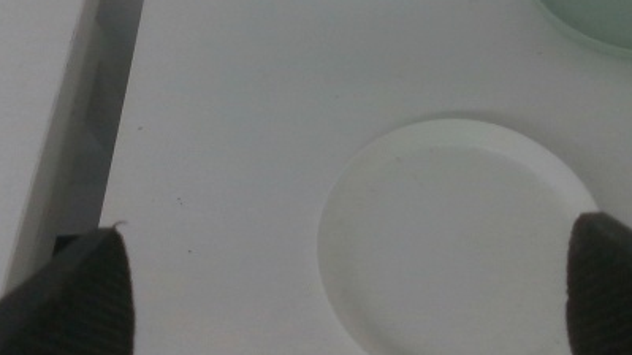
Q: 10 cm forward along the gripper axis — would that still leave it short of the white bowl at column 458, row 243?
A: Yes.
Q: The white bowl, left of the hand or right of it?
A: That's right.
